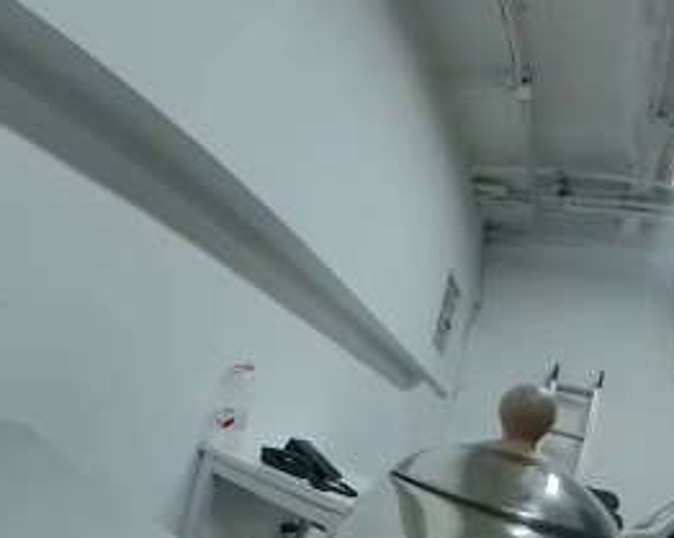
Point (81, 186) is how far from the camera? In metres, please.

Roughly 0.794 metres.

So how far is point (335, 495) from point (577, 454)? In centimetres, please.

Roughly 250.2 centimetres.

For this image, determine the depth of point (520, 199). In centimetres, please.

Roughly 299.3 centimetres.

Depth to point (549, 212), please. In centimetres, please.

Roughly 316.8 centimetres.

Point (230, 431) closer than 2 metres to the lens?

Yes.

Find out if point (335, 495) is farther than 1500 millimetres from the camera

No.

